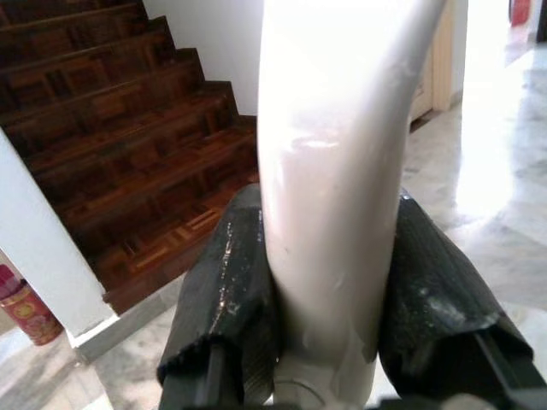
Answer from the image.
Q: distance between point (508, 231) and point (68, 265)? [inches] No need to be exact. 50
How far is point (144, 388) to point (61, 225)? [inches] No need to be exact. 19
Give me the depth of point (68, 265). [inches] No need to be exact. 36
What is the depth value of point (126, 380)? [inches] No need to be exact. 37
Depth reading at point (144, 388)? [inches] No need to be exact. 35
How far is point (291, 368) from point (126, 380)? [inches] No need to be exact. 42
